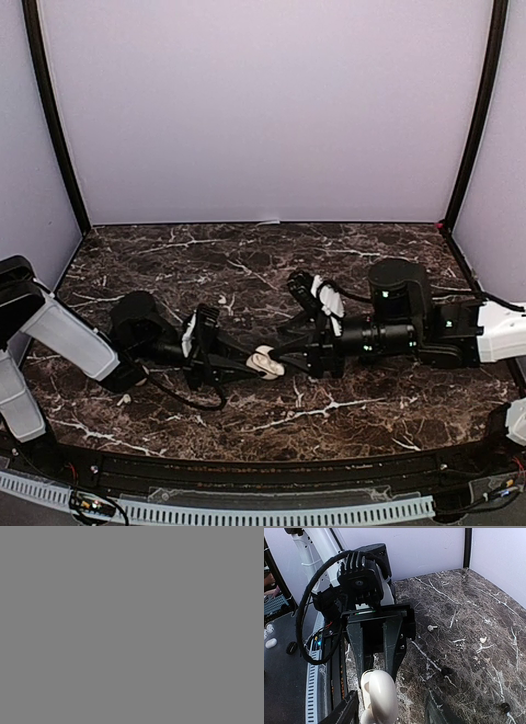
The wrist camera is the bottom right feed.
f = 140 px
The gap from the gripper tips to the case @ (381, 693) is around 1 centimetre.
